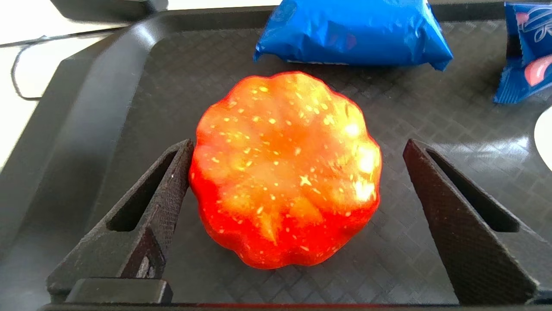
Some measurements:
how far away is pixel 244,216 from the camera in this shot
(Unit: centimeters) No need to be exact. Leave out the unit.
9
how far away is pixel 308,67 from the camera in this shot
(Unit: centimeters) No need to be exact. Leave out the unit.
20
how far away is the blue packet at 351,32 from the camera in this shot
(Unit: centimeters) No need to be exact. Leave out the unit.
17
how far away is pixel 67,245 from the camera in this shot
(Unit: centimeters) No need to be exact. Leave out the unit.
15
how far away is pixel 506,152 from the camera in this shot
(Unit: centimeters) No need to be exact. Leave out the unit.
16
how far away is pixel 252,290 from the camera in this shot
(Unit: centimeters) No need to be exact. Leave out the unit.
14
